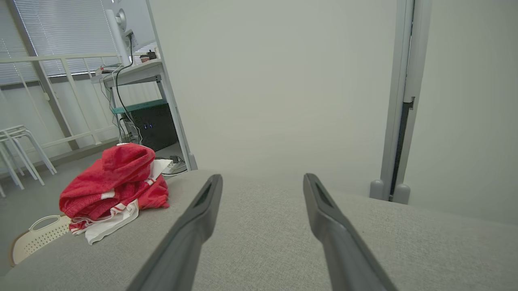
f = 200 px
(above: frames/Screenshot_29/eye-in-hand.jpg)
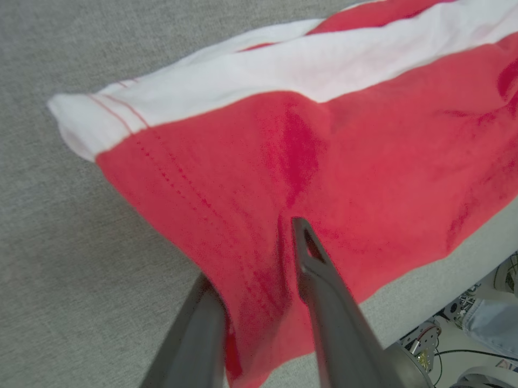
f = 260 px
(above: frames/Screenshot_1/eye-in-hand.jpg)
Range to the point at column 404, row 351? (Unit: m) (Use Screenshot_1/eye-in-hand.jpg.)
Roughly 0.371 meters
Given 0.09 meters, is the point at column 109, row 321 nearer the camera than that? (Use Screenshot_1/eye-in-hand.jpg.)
No
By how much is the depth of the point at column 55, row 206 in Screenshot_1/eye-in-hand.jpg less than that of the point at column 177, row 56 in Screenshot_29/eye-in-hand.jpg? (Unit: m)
0.816 meters
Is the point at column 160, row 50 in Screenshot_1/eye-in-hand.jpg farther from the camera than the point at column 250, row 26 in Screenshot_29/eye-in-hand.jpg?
No
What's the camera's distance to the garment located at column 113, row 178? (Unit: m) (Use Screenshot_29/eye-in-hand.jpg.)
Roughly 0.385 meters
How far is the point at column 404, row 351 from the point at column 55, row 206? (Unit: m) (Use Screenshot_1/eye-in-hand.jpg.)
Roughly 0.463 meters
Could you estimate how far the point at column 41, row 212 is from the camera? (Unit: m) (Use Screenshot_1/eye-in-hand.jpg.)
Roughly 0.115 meters
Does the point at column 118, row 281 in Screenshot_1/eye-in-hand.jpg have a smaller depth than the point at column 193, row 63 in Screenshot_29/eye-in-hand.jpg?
Yes
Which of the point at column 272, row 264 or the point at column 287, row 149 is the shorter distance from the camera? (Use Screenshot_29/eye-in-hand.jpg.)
The point at column 272, row 264
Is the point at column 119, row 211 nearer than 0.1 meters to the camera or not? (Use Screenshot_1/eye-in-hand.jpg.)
No
